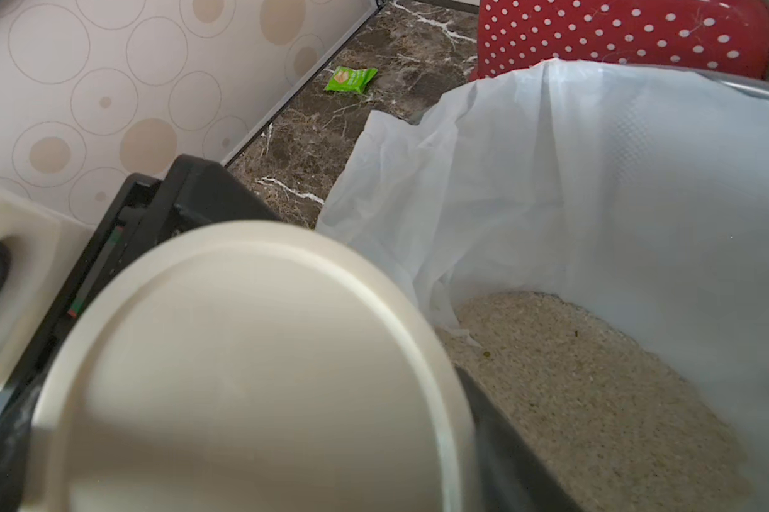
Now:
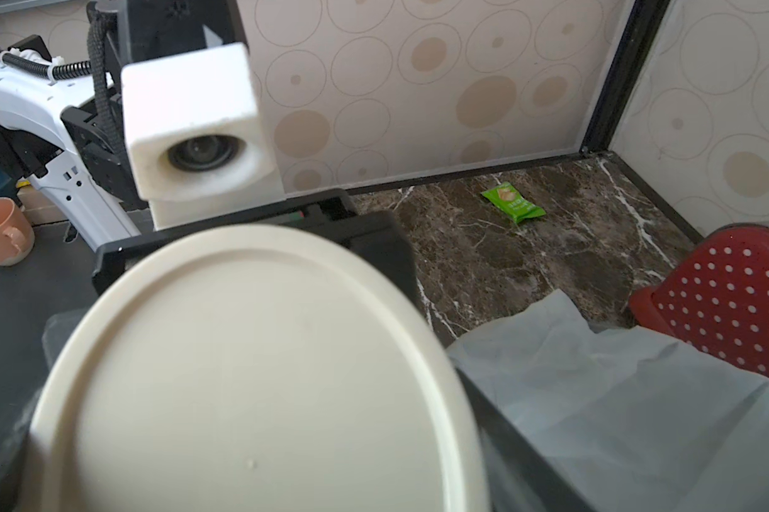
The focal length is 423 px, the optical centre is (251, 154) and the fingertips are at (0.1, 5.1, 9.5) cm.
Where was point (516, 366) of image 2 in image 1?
[375, 202]
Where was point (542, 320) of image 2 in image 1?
[370, 147]
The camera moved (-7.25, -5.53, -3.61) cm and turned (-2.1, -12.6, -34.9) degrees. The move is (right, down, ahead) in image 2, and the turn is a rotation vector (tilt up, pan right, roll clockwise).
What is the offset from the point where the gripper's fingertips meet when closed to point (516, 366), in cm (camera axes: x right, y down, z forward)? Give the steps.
Same point in image 1: (375, 202)
Lens distortion: small
Without the rotation = (375, 202) rotated by (2.1, 12.6, 34.9) degrees = (426, 286)
Parallax in x = 426 - 516 = -90 px
Pixels from centre = 426 - 251 = 175 px
Depth = (focal length * move right - pixels from centre * move ahead) / parallax = (423 * (-7.25) - 175 * (-3.61)) / (-90) = (-3066.75 - (-631.75)) / (-90) = -2435 / (-90) = 27.1 cm
Right of the camera ≈ 17.0 cm
Down from the camera ≈ 12.7 cm
Offset = (right, down, depth) - fingertips = (17.0, 12.7, 27.1) - (0.1, 5.1, 9.5) = (16.9, 7.6, 17.6) cm
If I closed now, would that point be between the fingertips? no
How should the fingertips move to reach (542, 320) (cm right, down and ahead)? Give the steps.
Same point in image 1: (370, 147)
Lens distortion: small, but non-square pixels can throw off triangulation
Estimated depth ≈ 27.5 cm
Right of the camera ≈ 19.0 cm
Down from the camera ≈ 10.1 cm
Offset = (right, down, depth) - fingertips = (19.0, 10.1, 27.5) - (0.1, 5.1, 9.5) = (18.9, 5.0, 18.0) cm
If I closed now, would that point be between the fingertips? no
